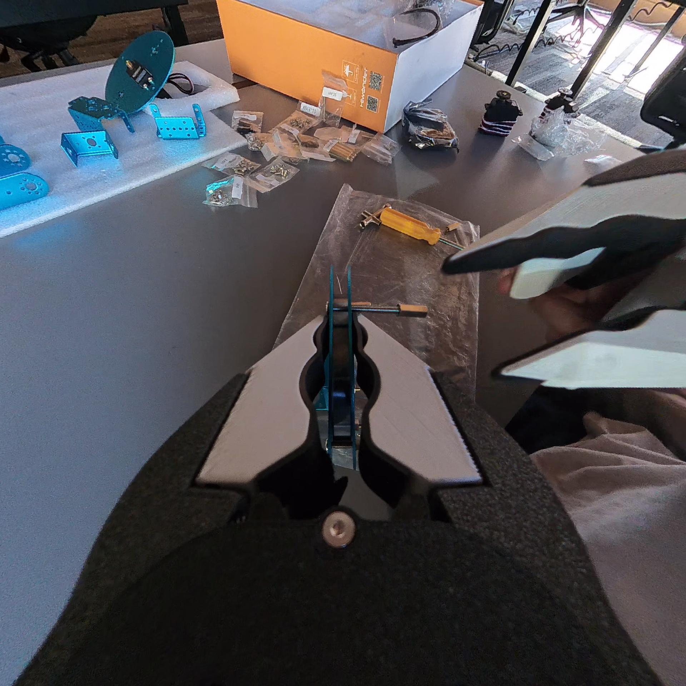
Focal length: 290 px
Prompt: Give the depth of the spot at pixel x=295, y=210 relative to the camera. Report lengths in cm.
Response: About 33cm.

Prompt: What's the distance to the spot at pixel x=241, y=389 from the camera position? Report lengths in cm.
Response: Roughly 9cm.

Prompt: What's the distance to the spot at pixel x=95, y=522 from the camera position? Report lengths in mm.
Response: It's roughly 181mm from the lens.

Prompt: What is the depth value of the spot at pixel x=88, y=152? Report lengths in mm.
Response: Maybe 334mm.

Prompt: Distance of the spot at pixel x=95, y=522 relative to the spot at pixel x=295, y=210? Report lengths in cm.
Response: Roughly 32cm.

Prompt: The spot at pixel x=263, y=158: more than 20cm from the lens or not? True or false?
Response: true

